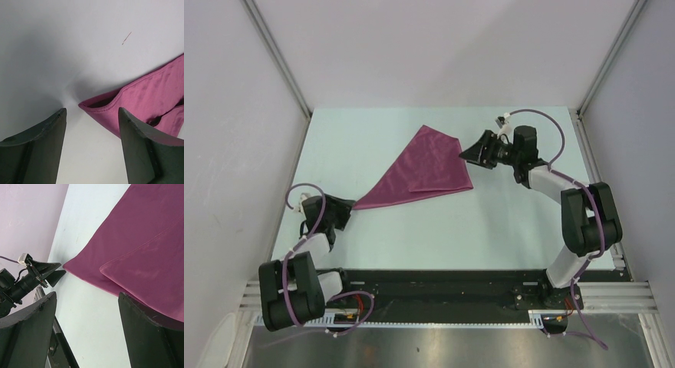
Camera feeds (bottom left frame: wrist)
From where the picture was taken, the surface at [51, 318] is about 12cm away.
The z-distance from the camera to the napkin @ [156, 241] is 28cm.
From the viewpoint, the surface at [40, 219] is farther than the surface at [93, 332] by approximately 30cm.
Of the surface at [90, 343] and the surface at [79, 291], nearest the camera position is the surface at [90, 343].
The distance of the surface at [103, 246] from the napkin @ [156, 241] is about 16cm.
The surface at [31, 260] sits 54cm from the camera.
The surface at [51, 318] and the surface at [40, 219] sit about 68cm from each other.
